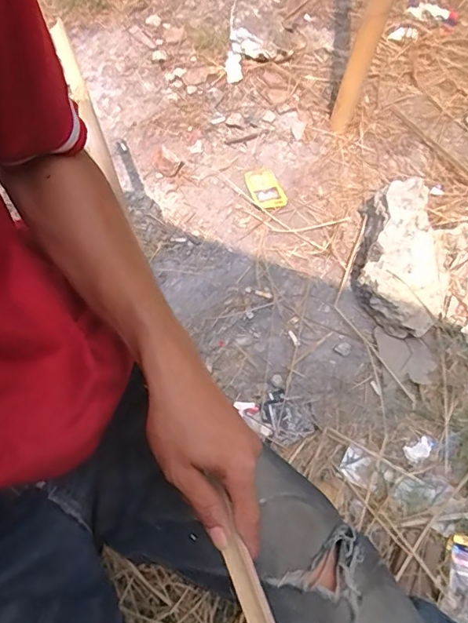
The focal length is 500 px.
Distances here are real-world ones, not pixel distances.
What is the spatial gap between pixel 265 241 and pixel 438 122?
1.784 ft

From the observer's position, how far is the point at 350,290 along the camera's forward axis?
98.0 centimetres

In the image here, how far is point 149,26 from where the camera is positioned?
3.865 feet

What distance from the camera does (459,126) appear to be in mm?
1167

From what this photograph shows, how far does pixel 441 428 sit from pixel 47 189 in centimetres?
73.3

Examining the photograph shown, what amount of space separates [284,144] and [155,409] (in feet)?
2.816

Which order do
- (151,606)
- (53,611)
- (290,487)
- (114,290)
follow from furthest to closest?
1. (151,606)
2. (290,487)
3. (53,611)
4. (114,290)

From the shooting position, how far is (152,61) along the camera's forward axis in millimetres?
1145

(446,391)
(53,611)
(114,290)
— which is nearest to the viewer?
(114,290)

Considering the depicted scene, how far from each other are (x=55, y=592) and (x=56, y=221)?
31.4 centimetres

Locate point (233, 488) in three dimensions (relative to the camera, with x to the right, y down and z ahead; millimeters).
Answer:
(0, 126, 360)

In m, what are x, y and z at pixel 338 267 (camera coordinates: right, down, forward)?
(0.208, -0.088, 0.986)

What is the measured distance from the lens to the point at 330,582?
1.673ft

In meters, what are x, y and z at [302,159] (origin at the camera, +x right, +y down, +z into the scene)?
(0.150, -0.332, 1.082)

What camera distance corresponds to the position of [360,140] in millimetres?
1120

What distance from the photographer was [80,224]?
1.316 ft

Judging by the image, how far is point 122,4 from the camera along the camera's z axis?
120.4cm

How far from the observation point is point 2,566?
0.402 metres

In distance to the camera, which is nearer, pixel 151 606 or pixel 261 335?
pixel 151 606

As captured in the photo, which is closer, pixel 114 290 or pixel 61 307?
pixel 114 290

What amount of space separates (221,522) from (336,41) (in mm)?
1215

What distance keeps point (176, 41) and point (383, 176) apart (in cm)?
58.6

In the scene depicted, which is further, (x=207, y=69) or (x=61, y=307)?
(x=207, y=69)
